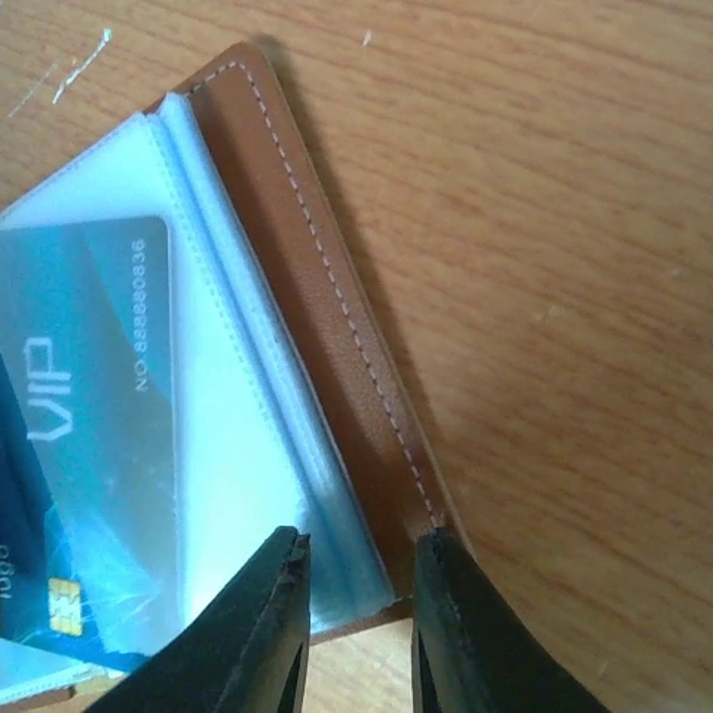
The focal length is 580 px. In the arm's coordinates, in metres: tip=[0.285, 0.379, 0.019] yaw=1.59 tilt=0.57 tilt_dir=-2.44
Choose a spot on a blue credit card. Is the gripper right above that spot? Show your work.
Blue credit card: pixel (67, 303)
Going straight down, the gripper lands at: (367, 551)
Offset right in the picture: about -0.058 m
Offset up in the picture: about 0.042 m
Picture right, in the arm's axes = (cos(yaw), sin(yaw)) = (cos(1.59), sin(1.59)) = (-0.019, 1.000)
Picture up, in the arm's axes = (-sin(yaw), cos(yaw)) = (-1.000, -0.019)
Move = offset right * picture right + offset up * picture up = -0.058 * (-0.019, 1.000) + 0.042 * (-1.000, -0.019) = (-0.041, -0.059) m
Goal = tip + move = (0.285, 0.379) + (-0.041, -0.059) = (0.244, 0.320) m
Distance to move = sqrt((-0.041)^2 + (-0.059)^2) = 0.072 m
Lined up (within 0.02 m)? 0.072 >= 0.02, so no
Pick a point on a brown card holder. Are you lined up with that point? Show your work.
Brown card holder: pixel (242, 112)
Going straight down, the gripper lands at: (367, 551)
Offset right in the picture: about -0.024 m
Offset up in the picture: about 0.074 m
Picture right, in the arm's axes = (cos(yaw), sin(yaw)) = (cos(1.59), sin(1.59)) = (-0.019, 1.000)
Picture up, in the arm's axes = (-sin(yaw), cos(yaw)) = (-1.000, -0.019)
Move = offset right * picture right + offset up * picture up = -0.024 * (-0.019, 1.000) + 0.074 * (-1.000, -0.019) = (-0.074, -0.025) m
Goal = tip + move = (0.285, 0.379) + (-0.074, -0.025) = (0.211, 0.354) m
Distance to move = sqrt((-0.074)^2 + (-0.025)^2) = 0.078 m
Lined up (within 0.02 m)? 0.078 >= 0.02, so no
